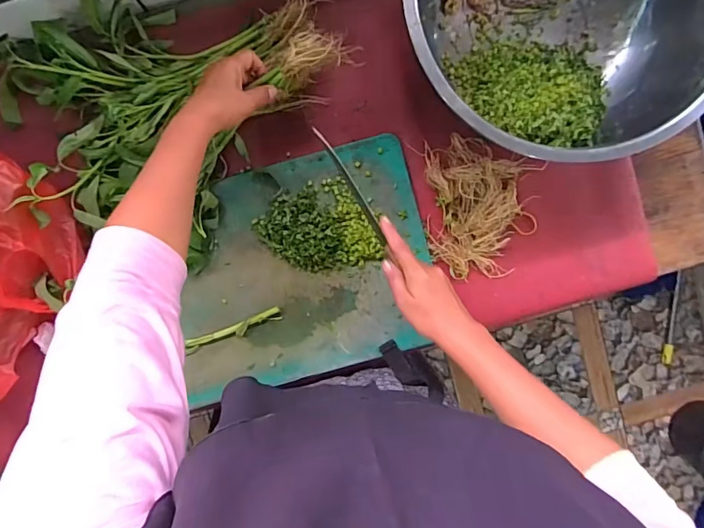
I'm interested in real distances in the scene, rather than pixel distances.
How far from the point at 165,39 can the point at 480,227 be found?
496 millimetres

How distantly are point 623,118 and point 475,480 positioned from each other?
1.922 feet

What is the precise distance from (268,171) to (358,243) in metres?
0.157

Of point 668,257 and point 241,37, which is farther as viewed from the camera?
point 668,257

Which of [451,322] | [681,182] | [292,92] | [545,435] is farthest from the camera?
[681,182]

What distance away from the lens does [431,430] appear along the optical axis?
0.976 feet

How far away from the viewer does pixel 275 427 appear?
272 mm

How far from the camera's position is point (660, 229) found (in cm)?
68.0

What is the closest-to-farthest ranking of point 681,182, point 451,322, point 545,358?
point 451,322 < point 681,182 < point 545,358

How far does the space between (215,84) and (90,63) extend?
0.228 metres

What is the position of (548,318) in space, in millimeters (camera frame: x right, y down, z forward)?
(580, 163, 1409)

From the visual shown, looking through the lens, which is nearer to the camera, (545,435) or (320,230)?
(545,435)

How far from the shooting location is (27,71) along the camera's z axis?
571 mm

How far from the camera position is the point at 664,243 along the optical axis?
0.684m

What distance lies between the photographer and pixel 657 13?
0.594 meters

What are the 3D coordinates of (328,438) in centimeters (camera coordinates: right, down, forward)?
(-1.5, 10.5, 27.7)

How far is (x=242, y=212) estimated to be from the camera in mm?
621

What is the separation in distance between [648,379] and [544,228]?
110.3cm

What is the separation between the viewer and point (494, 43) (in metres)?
0.640

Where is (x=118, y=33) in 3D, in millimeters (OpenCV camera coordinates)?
(-305, -301, 580)

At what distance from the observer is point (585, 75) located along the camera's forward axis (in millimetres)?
638

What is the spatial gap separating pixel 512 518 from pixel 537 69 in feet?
1.866

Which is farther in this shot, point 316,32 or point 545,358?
point 545,358
